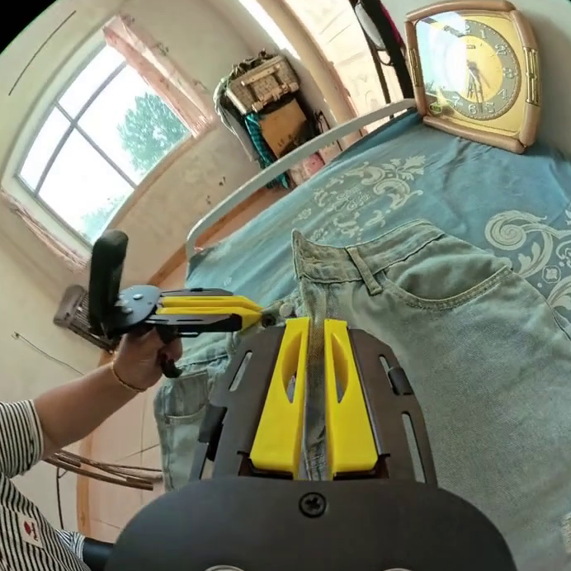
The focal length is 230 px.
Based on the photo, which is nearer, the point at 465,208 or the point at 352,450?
the point at 352,450

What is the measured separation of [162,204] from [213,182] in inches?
29.31

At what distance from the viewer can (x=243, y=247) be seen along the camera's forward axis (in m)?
0.596

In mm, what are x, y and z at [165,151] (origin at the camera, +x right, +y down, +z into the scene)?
(-1615, -1827, 2679)

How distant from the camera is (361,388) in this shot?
0.075 m

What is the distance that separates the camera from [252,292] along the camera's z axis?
450 millimetres

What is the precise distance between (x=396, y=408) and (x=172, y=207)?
3502 millimetres

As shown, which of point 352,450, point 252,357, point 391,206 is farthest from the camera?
point 391,206

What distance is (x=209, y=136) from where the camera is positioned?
8.314 ft

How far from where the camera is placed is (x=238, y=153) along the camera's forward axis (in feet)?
8.878

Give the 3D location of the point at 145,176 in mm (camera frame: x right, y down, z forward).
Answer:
(-1874, -1502, 2699)

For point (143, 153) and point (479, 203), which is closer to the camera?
point (479, 203)

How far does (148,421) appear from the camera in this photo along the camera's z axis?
1634mm

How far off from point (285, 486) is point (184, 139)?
11.046 ft

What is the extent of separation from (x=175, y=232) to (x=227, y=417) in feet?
11.665

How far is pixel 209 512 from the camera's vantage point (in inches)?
1.36

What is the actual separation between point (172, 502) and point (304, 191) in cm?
65.9

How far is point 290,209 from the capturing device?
1.932 feet

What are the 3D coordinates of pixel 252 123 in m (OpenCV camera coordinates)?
(-0.312, -1.411, 1.785)

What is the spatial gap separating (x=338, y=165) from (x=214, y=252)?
434 mm

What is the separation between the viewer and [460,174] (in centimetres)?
36.2

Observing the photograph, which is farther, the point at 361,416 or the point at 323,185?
the point at 323,185

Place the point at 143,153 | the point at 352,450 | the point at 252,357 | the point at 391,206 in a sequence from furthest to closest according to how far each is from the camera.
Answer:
the point at 143,153, the point at 391,206, the point at 252,357, the point at 352,450
